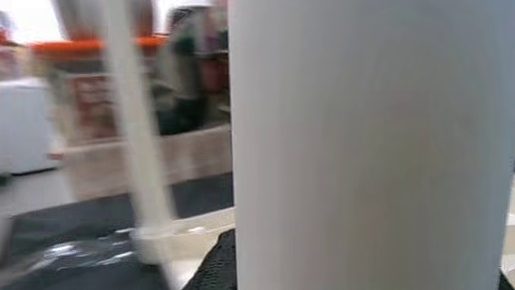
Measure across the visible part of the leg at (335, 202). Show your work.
Real size ≈ 4.3 cm
Opposite edges: (235, 202), (508, 202)
Size in the image = 508 − 235 = 273 px
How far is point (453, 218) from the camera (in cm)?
5.9
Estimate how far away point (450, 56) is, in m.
0.053
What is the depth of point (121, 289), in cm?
40.5
